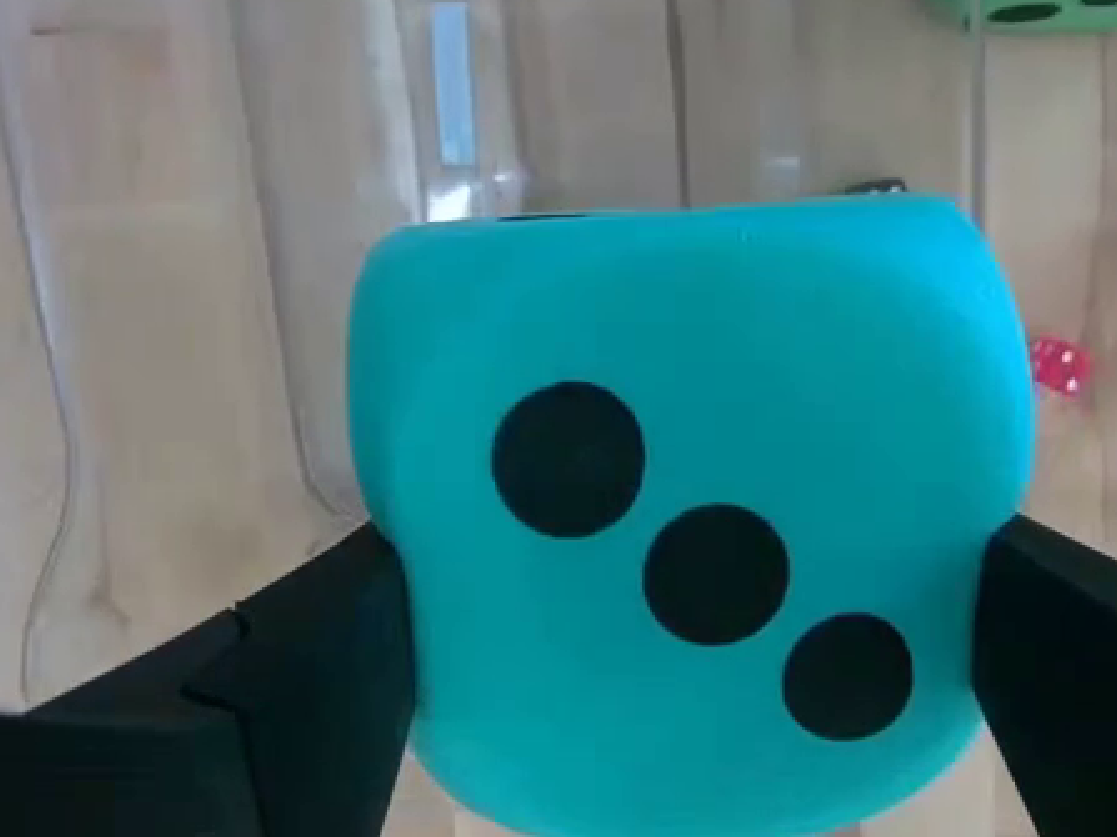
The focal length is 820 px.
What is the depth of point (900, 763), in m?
0.099
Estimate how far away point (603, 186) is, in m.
0.223
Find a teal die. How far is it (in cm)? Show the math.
Position in the image: (693, 428)
Opposite edges: (398, 547), (1012, 507)
Span in the image = sqrt((1012 - 398)^2 + (547 - 507)^2) = 615 px
Real span: about 6.9 cm
Depth = focal length * real span / span in the image = 820 * 6.9 / 615 = 9.2 cm
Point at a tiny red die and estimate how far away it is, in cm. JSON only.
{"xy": [1060, 363], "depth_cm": 23.0}
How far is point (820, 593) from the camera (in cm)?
9.2
